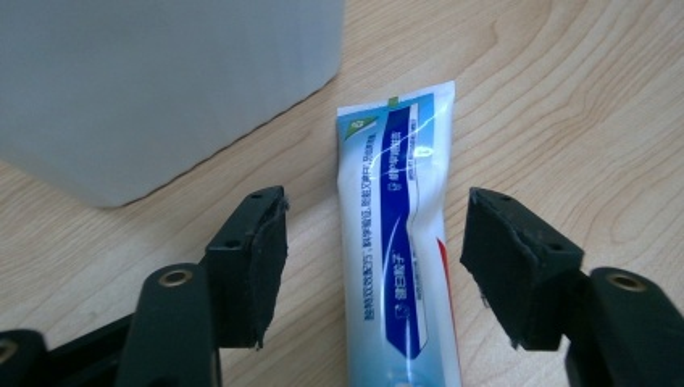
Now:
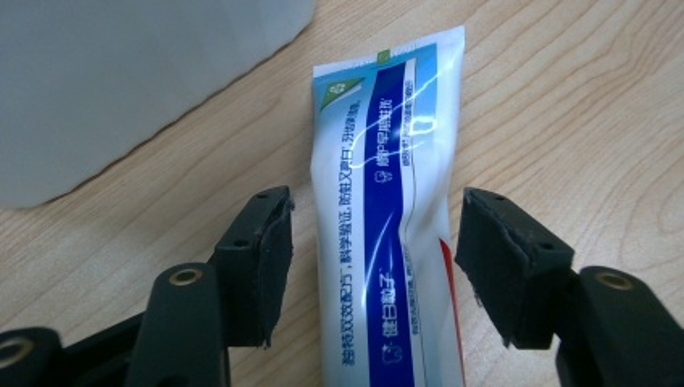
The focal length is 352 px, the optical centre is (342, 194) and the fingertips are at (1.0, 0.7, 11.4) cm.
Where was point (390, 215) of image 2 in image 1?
[400, 214]
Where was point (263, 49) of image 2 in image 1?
[300, 93]
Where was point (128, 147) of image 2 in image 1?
[191, 164]
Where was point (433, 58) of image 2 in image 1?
[431, 104]
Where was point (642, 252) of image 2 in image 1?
[598, 259]
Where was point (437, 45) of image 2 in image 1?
[434, 95]
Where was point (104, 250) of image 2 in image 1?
[167, 244]
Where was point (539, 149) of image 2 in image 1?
[515, 175]
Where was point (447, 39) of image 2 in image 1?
[441, 90]
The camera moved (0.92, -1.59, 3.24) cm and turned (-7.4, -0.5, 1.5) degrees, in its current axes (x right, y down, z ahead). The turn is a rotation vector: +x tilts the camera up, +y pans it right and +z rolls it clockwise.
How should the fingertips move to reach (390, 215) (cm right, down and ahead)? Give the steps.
Same point in image 1: (400, 214)
Lens distortion: small
With the camera's turn undone = (400, 214) rotated by (7.4, 0.5, -1.5) degrees = (403, 167)
Disparity in y = 167 - 215 = -48 px
Pixels from centre = 167 - 194 = -27 px
Depth = (focal length × move down - pixels from centre × move ahead) / disparity = (352 × (-1.59) - (-27) × 3.24) / (-48) = (-559.68 - (-87.48)) / (-48) = -472.2 / (-48) = 9.8 cm
Right of the camera = (x - centre x) × depth / focal length = (390 - 342) × 9.8 / 352 = 1.3 cm
Down from the camera = (y - centre y) × depth / focal length = (215 - 194) × 9.8 / 352 = 0.6 cm
From the fingertips = (right, down, depth) - fingertips = (1.3, 0.6, 9.8) - (1.0, 0.7, 11.4) = (0.3, -0.1, -1.6) cm
Between the fingers? yes
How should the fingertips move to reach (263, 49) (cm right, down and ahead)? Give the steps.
Same point in image 1: (300, 93)
Lens distortion: small
With the camera's turn undone = (300, 93) rotated by (7.4, 0.5, -1.5) degrees = (298, 43)
Disparity in x = 298 - 263 = 35 px
Pixels from centre = 298 - 342 = -44 px
Depth = (focal length × move right - pixels from centre × move ahead) / disparity = (352 × 0.92 - (-44) × 3.24) / 35 = (323.84 - (-142.56)) / 35 = 466.4 / 35 = 13.3 cm
Right of the camera = (x - centre x) × depth / focal length = (263 - 342) × 13.3 / 352 = -3.0 cm
Down from the camera = (y - centre y) × depth / focal length = (49 - 194) × 13.3 / 352 = -5.5 cm
From the fingertips = (right, down, depth) - fingertips = (-3.0, -5.5, 13.3) - (1.0, 0.7, 11.4) = (-4.0, -6.2, 1.9) cm
Between the fingers? no
